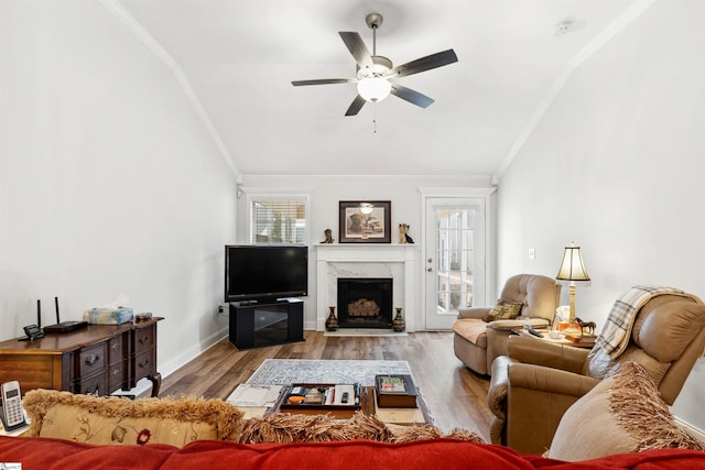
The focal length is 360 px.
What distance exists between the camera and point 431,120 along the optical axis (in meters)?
4.37

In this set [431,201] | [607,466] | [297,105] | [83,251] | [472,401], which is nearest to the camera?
[607,466]

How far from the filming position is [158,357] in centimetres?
336

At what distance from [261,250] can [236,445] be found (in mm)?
4175

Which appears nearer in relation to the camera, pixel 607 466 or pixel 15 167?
pixel 607 466

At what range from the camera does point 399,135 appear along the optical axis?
4.68 metres

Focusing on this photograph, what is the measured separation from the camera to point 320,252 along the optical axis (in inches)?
213

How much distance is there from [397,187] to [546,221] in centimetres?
216

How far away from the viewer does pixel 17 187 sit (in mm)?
2039

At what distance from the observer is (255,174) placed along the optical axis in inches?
216

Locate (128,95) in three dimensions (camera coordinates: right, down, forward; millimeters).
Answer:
(-1836, -1146, 2971)

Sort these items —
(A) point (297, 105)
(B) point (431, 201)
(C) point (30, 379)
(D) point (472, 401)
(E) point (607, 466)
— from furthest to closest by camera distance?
(B) point (431, 201), (A) point (297, 105), (D) point (472, 401), (C) point (30, 379), (E) point (607, 466)

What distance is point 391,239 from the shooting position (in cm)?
548

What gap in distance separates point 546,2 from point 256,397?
3.47m

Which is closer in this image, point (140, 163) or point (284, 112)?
point (140, 163)

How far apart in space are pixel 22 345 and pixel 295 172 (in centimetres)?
398

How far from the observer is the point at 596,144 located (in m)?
3.23

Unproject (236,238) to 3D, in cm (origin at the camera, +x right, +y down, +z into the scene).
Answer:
(-177, 5, 552)

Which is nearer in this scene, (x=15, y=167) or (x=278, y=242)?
(x=15, y=167)

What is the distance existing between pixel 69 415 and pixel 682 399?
3.32 metres

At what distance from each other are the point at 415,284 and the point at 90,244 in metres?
4.07

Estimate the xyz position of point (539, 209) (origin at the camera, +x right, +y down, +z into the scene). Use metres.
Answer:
(2.17, -0.29, 4.21)

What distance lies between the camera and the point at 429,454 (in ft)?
1.86
